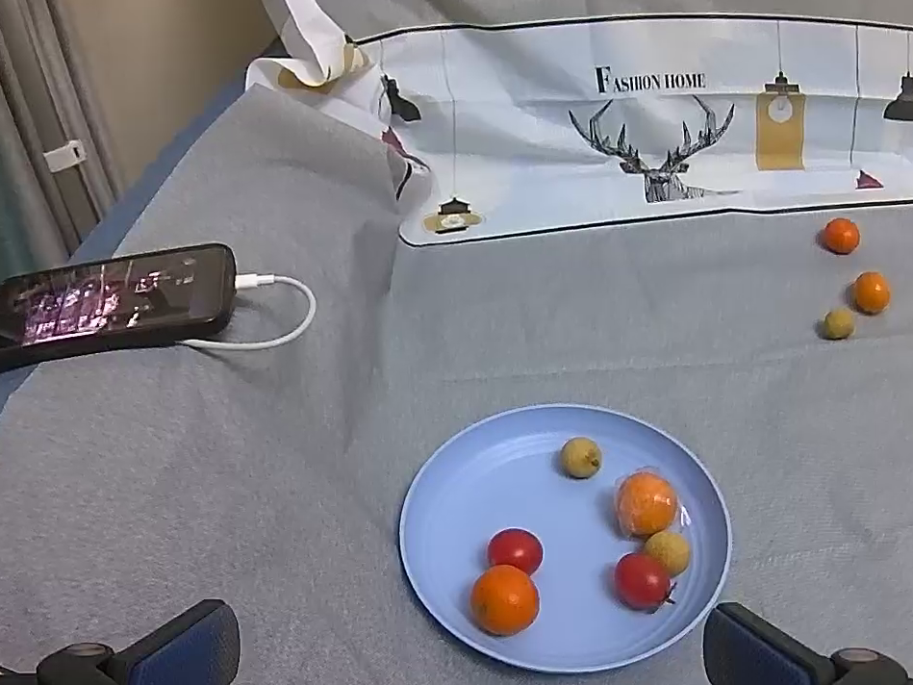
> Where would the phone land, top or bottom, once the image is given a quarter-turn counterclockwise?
bottom
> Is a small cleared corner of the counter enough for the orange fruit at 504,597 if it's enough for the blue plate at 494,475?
yes
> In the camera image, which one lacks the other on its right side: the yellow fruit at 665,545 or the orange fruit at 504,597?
the yellow fruit
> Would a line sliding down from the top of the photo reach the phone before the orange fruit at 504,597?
yes
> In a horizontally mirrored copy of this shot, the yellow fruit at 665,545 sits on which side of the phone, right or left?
left
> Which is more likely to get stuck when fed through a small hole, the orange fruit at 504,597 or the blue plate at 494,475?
the blue plate
